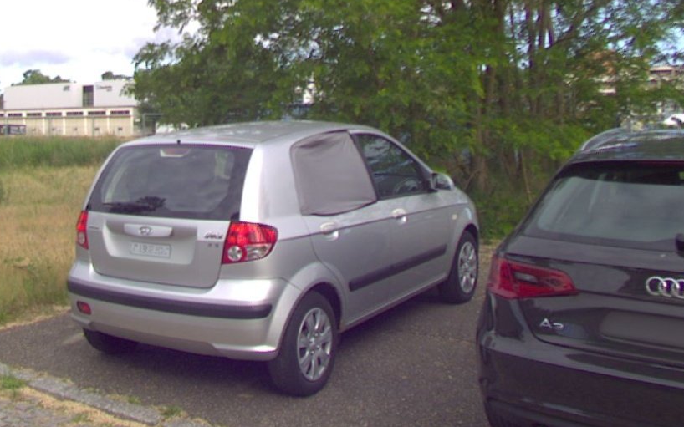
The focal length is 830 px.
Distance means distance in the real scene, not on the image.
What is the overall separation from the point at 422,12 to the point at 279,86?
183 cm

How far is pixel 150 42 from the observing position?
9.65 metres

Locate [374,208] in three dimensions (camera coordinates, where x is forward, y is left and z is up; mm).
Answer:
(5394, -188, 36)

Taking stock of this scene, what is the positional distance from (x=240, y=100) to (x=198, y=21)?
329 centimetres

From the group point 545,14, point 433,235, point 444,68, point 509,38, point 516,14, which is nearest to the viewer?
point 433,235

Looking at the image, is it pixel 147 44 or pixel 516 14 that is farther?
pixel 516 14

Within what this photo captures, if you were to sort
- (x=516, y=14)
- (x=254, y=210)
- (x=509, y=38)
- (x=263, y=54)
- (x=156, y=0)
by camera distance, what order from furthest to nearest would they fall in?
(x=516, y=14), (x=156, y=0), (x=263, y=54), (x=509, y=38), (x=254, y=210)

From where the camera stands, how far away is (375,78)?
9540 mm

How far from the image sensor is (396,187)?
5.83 metres

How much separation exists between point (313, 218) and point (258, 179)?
0.86 m

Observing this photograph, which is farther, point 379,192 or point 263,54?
point 263,54

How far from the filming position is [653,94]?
641 inches

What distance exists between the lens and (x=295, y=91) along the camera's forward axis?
8.25 m

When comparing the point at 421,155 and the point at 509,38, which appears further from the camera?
the point at 509,38

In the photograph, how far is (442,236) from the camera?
6.37m

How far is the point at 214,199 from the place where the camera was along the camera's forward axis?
4993 millimetres

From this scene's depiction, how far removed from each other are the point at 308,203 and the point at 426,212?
1.55 metres

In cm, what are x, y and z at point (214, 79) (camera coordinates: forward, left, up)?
(998, 152, 157)

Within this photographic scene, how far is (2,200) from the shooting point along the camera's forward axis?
558 inches

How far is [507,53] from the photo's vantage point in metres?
8.86

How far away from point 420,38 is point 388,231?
3.44 metres

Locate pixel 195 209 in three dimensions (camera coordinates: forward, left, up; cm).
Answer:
(450, 79, 2)

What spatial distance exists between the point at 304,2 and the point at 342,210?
10.8 ft
